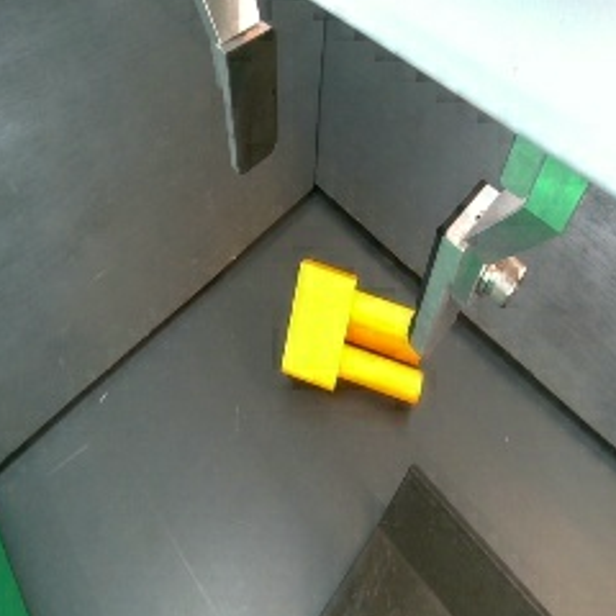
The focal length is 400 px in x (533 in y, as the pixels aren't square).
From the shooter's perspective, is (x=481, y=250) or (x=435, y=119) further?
(x=435, y=119)

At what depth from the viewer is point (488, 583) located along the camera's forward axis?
226 millimetres

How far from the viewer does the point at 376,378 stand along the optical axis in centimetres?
29.0

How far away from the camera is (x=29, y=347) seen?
287 millimetres

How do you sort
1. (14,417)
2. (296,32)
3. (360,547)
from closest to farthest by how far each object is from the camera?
(360,547) → (14,417) → (296,32)

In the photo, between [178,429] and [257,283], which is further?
[257,283]

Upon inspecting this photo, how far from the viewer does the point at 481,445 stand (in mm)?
294

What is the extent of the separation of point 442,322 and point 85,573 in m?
0.257

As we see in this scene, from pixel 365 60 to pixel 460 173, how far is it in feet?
0.409

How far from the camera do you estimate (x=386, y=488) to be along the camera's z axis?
280mm

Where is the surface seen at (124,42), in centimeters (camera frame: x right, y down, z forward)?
(-14.2, -15.4, 30.8)

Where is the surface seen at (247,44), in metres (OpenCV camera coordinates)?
(-0.023, -0.074, 0.150)

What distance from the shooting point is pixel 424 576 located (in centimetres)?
24.7

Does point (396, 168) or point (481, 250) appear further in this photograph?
point (396, 168)

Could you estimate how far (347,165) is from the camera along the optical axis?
1.278 feet

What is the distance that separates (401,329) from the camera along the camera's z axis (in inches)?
11.17

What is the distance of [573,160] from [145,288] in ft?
1.038

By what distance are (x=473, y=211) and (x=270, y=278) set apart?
0.852 ft

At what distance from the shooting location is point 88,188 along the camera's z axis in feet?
0.989

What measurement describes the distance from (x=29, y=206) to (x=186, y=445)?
0.170 meters

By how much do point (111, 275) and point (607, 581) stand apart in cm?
37.9

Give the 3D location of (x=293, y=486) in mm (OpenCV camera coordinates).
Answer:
(-10, 94, 281)

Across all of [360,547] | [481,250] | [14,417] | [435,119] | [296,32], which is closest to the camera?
[481,250]
